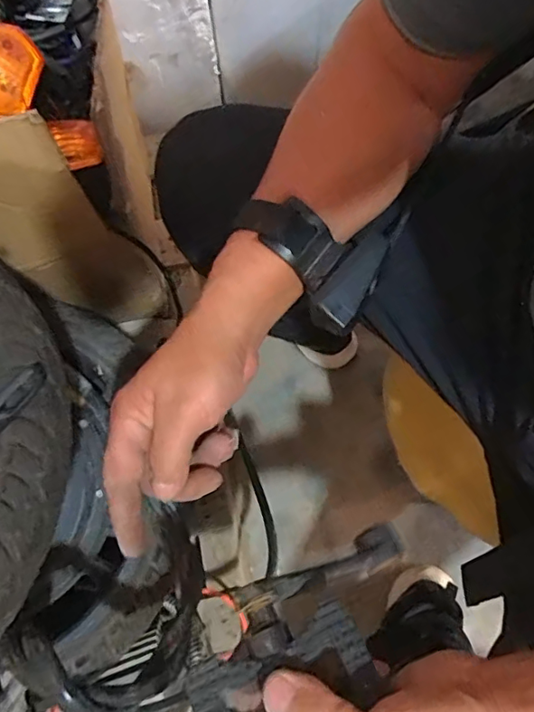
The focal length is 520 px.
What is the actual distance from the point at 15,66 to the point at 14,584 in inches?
14.76

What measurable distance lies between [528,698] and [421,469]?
35.5 cm

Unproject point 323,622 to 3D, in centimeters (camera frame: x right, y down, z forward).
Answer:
(2.8, 13.3, 26.0)

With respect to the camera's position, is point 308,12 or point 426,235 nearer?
point 426,235

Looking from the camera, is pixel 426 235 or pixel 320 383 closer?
pixel 426 235

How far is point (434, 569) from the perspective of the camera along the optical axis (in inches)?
28.06

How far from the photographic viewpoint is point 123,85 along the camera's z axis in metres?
0.556

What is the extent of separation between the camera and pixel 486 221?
36.8cm

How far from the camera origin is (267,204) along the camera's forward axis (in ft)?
1.116

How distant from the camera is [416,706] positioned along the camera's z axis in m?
0.220

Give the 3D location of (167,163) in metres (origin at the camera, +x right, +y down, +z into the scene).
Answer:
(-0.078, -0.153, 0.417)

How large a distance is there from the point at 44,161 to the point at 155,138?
453 mm

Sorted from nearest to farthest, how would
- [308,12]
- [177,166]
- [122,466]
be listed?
[122,466], [177,166], [308,12]

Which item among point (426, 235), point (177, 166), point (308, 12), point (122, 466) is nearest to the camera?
point (122, 466)

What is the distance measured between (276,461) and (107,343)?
1.203 ft

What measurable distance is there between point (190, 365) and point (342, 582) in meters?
0.570

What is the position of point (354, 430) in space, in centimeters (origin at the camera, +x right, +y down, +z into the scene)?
(13.4, 11.3, 79.3)

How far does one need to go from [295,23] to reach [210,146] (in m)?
0.409

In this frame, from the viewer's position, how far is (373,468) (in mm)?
786

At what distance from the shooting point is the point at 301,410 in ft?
2.619

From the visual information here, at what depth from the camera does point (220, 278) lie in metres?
0.327

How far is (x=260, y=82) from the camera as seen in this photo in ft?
2.560

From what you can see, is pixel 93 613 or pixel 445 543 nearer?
pixel 93 613
